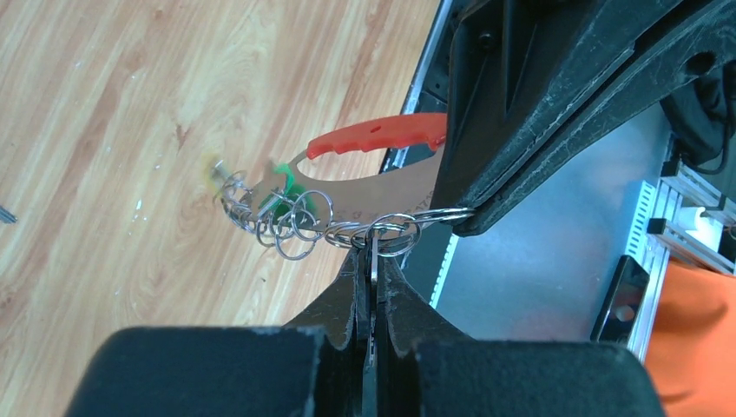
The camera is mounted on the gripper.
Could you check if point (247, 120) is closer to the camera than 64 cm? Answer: yes
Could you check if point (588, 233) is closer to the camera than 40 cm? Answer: no
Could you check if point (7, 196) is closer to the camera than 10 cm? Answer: no
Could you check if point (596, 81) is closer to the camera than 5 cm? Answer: no
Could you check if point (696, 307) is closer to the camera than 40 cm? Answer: no
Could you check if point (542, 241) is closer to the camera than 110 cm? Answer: yes
